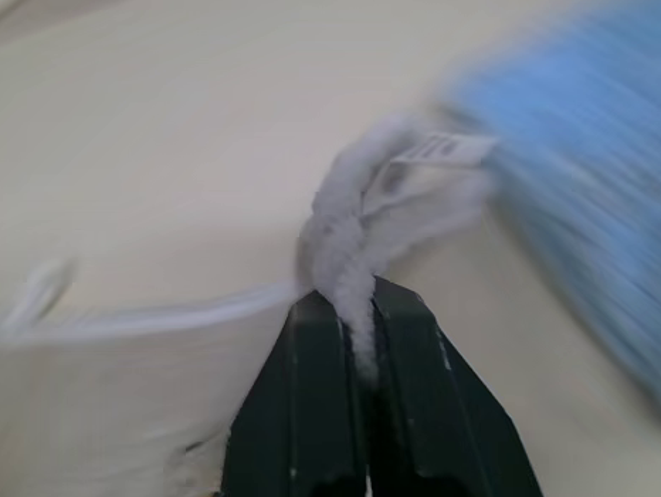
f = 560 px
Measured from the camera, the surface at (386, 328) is 2.9 inches away.
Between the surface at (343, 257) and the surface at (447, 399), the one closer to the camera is the surface at (447, 399).
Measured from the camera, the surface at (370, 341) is 3.0 inches away.
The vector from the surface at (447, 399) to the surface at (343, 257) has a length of 1.2 inches.
